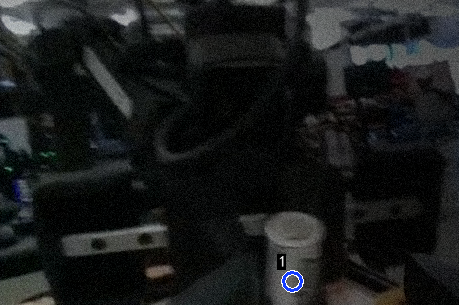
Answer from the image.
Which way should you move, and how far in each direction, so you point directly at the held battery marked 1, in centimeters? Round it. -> Left 1 centimetre, down 1 centimetre.
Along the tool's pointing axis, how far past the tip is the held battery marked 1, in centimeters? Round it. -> ~1 centimetre.
